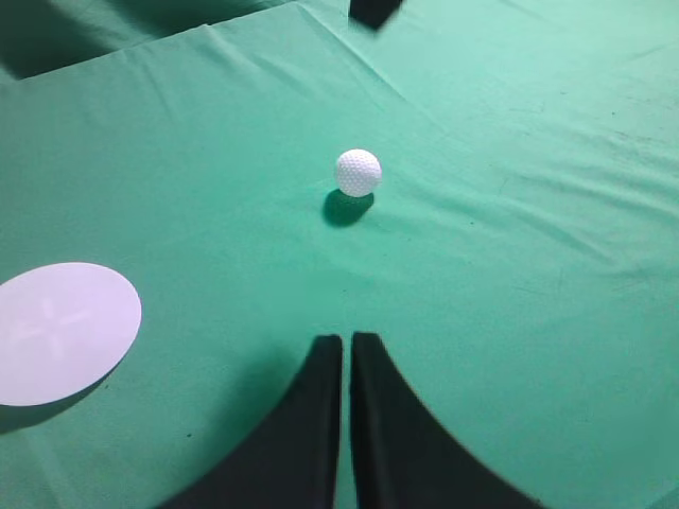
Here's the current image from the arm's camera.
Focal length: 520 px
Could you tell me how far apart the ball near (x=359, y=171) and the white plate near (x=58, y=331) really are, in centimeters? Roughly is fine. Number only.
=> 25
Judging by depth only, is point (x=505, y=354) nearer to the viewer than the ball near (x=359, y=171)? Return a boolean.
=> True
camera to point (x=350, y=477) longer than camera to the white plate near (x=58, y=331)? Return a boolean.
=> False
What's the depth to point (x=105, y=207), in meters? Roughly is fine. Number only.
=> 0.46
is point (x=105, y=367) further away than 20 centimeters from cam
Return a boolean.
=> True
